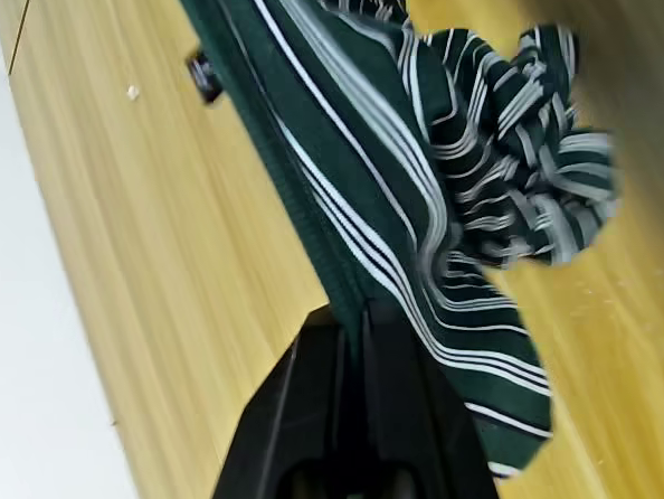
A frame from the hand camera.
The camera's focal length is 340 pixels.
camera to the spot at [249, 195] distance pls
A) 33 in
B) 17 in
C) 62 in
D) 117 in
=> B)
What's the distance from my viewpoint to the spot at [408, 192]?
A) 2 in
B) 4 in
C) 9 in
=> B)
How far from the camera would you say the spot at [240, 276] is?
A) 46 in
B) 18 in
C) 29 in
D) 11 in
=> B)
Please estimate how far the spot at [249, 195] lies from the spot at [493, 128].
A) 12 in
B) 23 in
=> A)
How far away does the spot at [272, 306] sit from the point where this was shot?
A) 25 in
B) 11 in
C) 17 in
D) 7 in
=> C)
